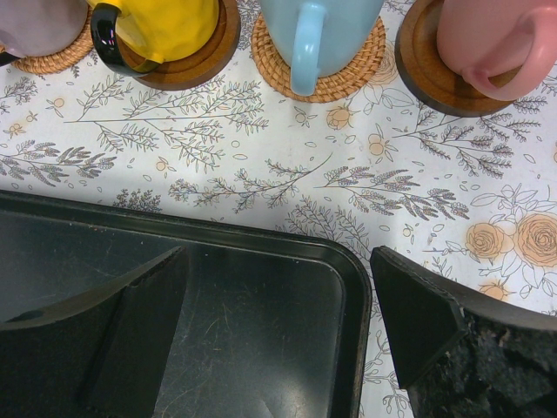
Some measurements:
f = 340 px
Depth comparison of the point at (345,331) and the point at (208,93): the farther is the point at (208,93).
From the lens, the point at (138,120) is about 10.9 in away.
From the viewpoint of this photo, the point at (437,122) is 10.3 in away.
The distance from the camera to the point at (432,14) is 10.3 in.
In this image, the depth of the point at (159,274) is roughly 4.5 in.
The range from the camera to the point at (118,67) is 8.3 in.
